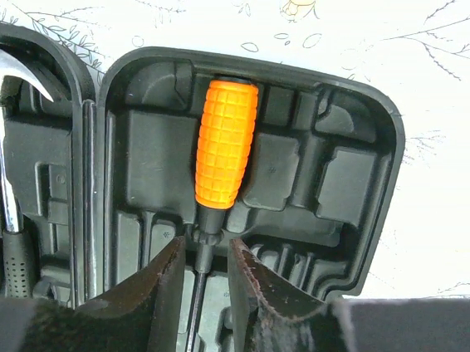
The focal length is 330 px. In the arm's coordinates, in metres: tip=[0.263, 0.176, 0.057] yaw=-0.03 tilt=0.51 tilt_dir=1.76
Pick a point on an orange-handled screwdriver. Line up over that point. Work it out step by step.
Orange-handled screwdriver: pixel (224, 141)
Where the gripper would land: (213, 214)
Error right in the picture ≈ 0.006 m
Error up in the picture ≈ 0.043 m
Picture right, in the arm's axes = (cos(yaw), sin(yaw)) = (cos(-0.03), sin(-0.03)) = (1.000, -0.030)
Picture up, in the arm's axes = (-sin(yaw), cos(yaw)) = (0.030, 1.000)
Move = error right × picture right + error up × picture up = 0.006 × (1.000, -0.030) + 0.043 × (0.030, 1.000) = (0.007, 0.043) m
Target = tip + move = (0.263, 0.176) + (0.007, 0.043) = (0.270, 0.219) m
Length of the move = √(0.007² + 0.043²) = 0.044 m
Lined up before the move (within 0.02 m)? 0.044 ≥ 0.02, so no
